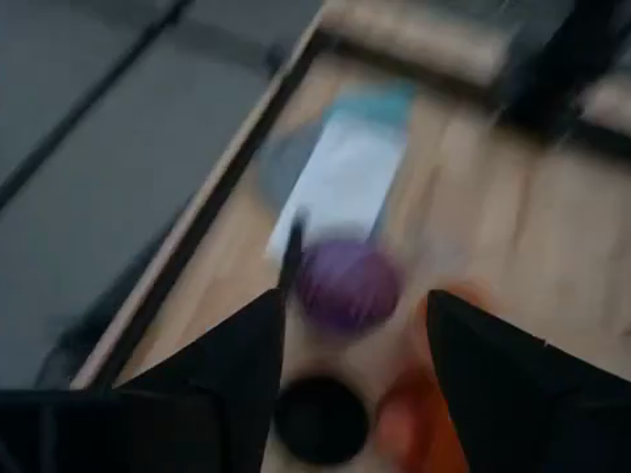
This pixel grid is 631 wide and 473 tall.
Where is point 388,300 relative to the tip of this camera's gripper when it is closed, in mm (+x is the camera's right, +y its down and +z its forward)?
(46, 31, 228)

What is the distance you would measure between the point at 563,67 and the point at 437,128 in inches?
7.22

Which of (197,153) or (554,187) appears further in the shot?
(197,153)

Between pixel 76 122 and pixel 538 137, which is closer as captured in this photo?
pixel 538 137

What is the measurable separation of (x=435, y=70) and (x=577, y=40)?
22.2 cm

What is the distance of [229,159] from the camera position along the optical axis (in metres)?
0.598

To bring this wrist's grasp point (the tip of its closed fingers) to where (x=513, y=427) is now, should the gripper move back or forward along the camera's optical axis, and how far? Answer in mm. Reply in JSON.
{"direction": "back", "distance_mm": 42}

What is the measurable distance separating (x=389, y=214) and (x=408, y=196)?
0.138 feet

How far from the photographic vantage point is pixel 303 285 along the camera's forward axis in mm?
340

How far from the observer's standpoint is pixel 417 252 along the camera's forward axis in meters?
0.567

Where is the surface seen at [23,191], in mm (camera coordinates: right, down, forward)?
(-1059, -164, 1553)

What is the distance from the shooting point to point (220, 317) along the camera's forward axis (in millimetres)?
516

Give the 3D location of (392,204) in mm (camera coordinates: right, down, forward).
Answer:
(108, -45, 597)

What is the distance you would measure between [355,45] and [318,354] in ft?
1.713

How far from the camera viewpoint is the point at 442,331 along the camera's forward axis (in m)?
0.094

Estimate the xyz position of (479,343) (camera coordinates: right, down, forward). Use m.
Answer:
(0.030, 0.020, 0.077)

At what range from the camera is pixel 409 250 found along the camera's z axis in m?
0.569

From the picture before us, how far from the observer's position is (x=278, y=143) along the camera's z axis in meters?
0.616

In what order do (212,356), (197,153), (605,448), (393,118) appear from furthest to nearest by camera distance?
(197,153)
(393,118)
(212,356)
(605,448)

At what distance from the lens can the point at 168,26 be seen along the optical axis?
1992 millimetres

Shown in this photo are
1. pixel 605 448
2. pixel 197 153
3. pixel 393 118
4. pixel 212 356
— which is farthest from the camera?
pixel 197 153

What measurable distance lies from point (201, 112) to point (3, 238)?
850mm

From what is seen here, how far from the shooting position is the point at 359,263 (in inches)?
13.57

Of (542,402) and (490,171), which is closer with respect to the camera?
(542,402)

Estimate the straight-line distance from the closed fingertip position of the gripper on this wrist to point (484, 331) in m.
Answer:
0.036

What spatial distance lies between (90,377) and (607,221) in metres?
0.710

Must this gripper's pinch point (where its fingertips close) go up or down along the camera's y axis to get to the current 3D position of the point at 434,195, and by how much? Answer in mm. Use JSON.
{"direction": "up", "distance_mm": 79}
